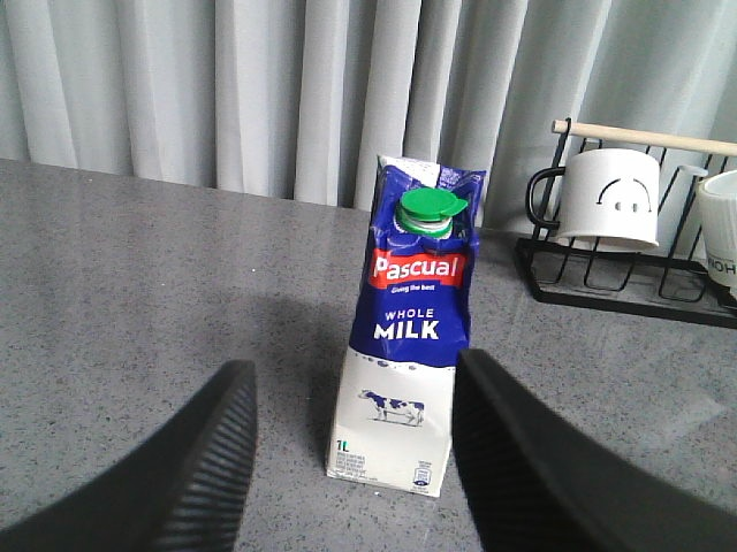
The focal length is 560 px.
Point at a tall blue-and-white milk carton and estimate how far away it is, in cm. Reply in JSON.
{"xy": [408, 344], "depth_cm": 31.0}
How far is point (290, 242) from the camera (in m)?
0.655
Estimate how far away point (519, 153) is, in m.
0.733
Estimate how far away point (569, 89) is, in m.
0.672
